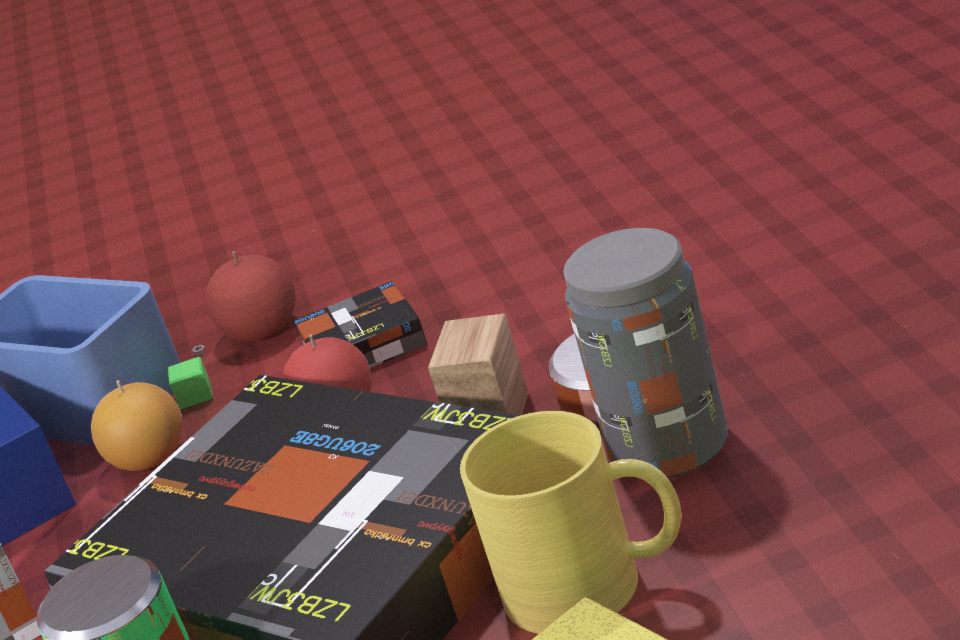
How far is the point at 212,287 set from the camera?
1.426 meters

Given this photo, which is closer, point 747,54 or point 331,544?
point 331,544

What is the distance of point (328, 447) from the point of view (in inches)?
46.30

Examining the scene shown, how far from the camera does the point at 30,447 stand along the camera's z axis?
4.174ft

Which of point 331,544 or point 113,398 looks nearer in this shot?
point 331,544

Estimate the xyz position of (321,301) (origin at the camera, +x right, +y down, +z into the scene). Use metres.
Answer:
(-0.133, -0.016, 1.483)

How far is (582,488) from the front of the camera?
1.001 metres

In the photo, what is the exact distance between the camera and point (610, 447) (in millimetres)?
1154

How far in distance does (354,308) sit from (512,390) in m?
0.212

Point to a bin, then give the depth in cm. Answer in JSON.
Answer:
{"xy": [89, 366], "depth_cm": 133.6}

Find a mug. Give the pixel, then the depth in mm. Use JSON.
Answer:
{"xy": [559, 522], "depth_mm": 1003}

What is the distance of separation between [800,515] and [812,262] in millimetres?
305

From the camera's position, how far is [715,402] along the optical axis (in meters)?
1.138

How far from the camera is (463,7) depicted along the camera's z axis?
2007 mm

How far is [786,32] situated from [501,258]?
1.432 ft

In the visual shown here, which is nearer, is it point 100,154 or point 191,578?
point 191,578

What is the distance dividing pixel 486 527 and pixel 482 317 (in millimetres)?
254

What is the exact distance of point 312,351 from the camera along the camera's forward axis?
1.286m

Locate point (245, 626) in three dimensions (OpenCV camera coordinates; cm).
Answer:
(-13.7, 18.0, 103.4)
